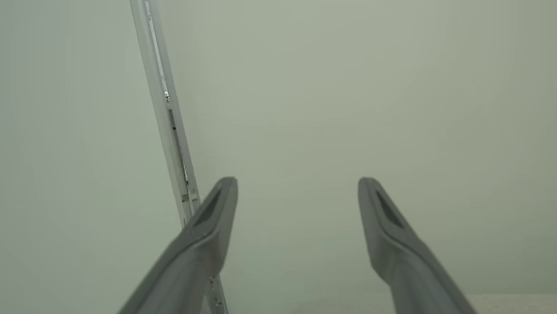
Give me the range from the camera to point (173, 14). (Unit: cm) It's about 80.6 centimeters away.
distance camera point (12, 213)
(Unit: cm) 41.3 centimeters.
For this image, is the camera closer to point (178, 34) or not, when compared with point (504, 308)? No.
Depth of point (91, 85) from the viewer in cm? Approximately 57.0 centimeters.
